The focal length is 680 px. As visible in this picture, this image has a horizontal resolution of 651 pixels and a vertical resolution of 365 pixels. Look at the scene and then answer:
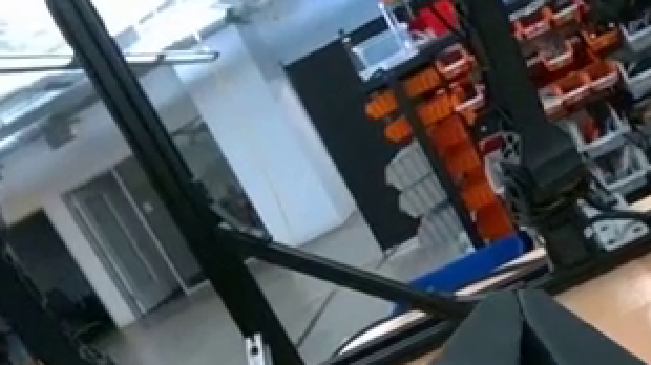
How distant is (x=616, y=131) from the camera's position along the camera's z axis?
2.24 meters

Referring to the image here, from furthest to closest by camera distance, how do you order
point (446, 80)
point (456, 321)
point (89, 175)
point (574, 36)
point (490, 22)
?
point (89, 175)
point (446, 80)
point (574, 36)
point (456, 321)
point (490, 22)

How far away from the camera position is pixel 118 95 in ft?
2.58

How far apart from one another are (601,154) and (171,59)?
3656 millimetres

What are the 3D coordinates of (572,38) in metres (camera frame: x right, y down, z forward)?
(0.858, -0.504, 2.276)

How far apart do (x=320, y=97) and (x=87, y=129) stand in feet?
5.46

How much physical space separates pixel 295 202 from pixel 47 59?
6.107 ft

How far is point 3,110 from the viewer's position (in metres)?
5.05

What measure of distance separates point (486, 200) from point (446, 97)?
448 mm

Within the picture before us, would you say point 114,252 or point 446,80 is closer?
point 446,80

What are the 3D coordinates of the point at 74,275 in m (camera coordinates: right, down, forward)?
(-1.696, 0.651, 5.032)

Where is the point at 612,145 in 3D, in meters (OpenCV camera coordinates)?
(0.994, -0.130, 2.239)

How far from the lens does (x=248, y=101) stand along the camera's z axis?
5.10 meters

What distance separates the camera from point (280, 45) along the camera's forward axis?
5031 mm

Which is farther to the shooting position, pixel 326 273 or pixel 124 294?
pixel 124 294

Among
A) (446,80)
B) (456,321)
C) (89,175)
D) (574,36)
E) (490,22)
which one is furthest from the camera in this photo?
(89,175)

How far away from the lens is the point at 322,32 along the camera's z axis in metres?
4.96

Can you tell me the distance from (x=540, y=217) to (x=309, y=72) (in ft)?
12.67

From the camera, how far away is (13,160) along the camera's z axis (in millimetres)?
5068

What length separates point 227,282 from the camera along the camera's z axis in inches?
31.63

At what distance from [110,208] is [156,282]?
0.59 meters

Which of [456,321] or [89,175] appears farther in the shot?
[89,175]

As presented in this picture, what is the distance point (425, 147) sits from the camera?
278.0 centimetres
